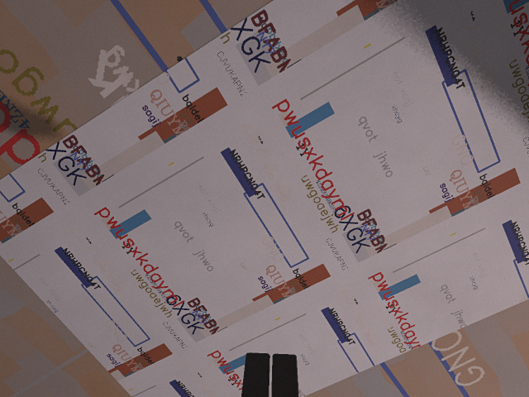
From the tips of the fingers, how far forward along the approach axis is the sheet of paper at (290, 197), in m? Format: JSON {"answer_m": 0.088}
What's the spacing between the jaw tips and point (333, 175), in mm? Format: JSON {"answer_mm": 100}
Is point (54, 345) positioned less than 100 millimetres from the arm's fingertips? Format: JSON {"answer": false}
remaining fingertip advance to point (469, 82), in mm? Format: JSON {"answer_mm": 94}
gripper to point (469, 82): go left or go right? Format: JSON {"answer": "right"}
